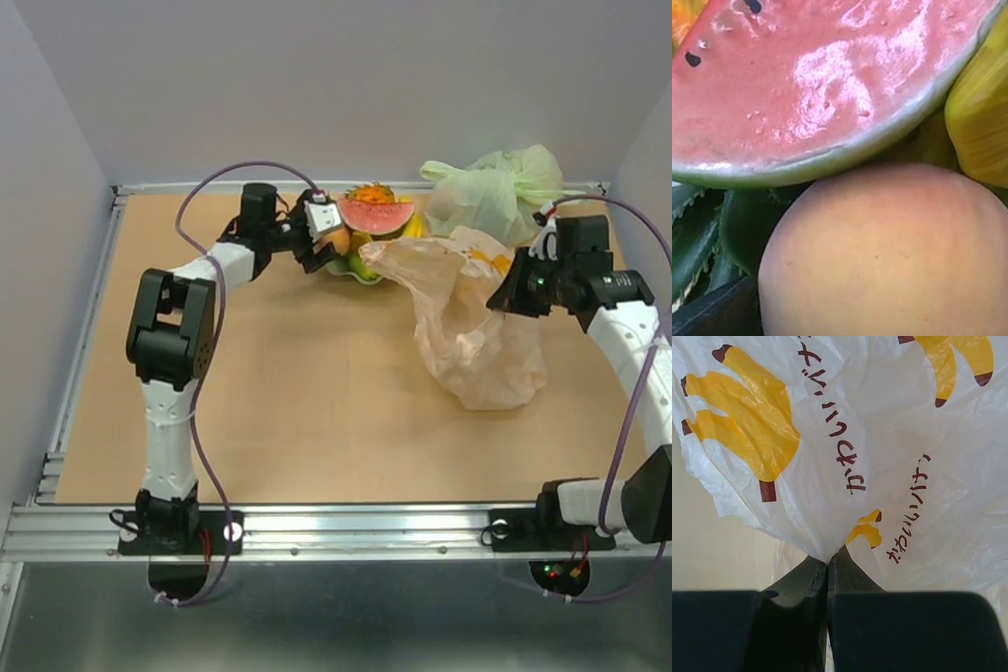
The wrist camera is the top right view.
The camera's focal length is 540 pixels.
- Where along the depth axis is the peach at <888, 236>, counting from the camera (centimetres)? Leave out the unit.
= 11.8
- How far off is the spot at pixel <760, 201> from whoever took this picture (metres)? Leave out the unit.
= 0.163
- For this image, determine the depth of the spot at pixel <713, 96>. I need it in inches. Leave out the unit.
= 5.1
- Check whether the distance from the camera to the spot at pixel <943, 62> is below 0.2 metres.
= yes
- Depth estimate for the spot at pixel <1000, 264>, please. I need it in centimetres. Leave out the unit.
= 12.0
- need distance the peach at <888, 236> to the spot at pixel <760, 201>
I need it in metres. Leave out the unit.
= 0.057
